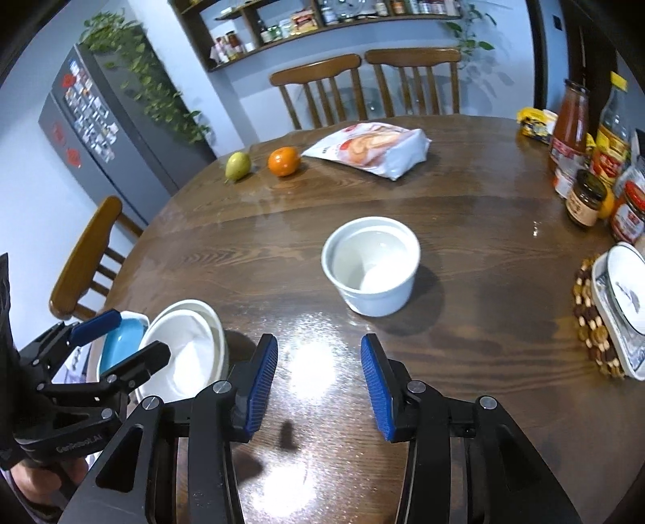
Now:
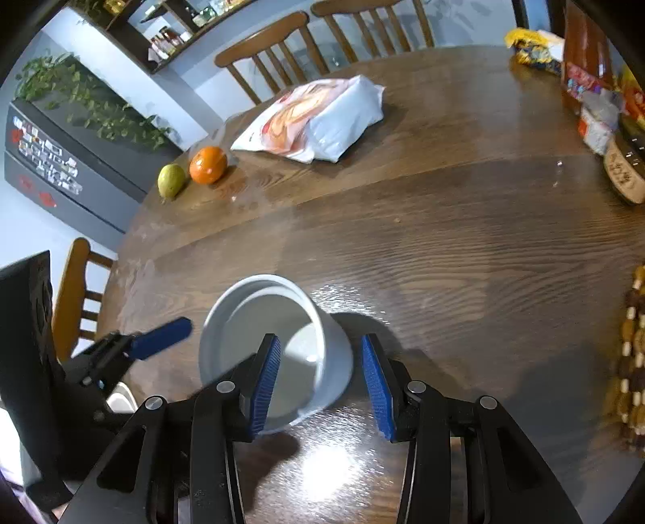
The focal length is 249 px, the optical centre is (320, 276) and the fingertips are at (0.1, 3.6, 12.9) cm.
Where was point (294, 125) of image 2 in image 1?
[375, 150]
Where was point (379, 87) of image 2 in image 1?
[428, 139]
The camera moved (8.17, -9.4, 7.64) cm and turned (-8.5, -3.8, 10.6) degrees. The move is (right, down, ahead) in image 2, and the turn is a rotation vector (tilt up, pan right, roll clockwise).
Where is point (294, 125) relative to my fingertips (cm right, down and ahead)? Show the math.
Same point in image 1: (375, 150)
Lens distortion: too large to triangulate
Depth ≈ 20.1 cm
Right of the camera ≈ -2.3 cm
Down from the camera ≈ -14.0 cm
From the fingertips = (right, down, depth) − fingertips = (-2.3, -14.0, 20.1) − (0.1, 3.6, 12.9) = (-2.4, -17.6, 7.2) cm
Would closing now pinch that exact spot? no
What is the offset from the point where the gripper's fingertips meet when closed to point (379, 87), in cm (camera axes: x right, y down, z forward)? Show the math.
Same point in image 1: (428, 139)
Lens distortion: too large to triangulate
Depth ≈ 19.8 cm
Right of the camera ≈ 6.2 cm
Down from the camera ≈ -19.6 cm
From the fingertips = (right, down, depth) − fingertips = (6.2, -19.6, 19.8) − (0.1, 3.6, 12.9) = (6.1, -23.2, 6.9) cm
Would closing now pinch that exact spot? no
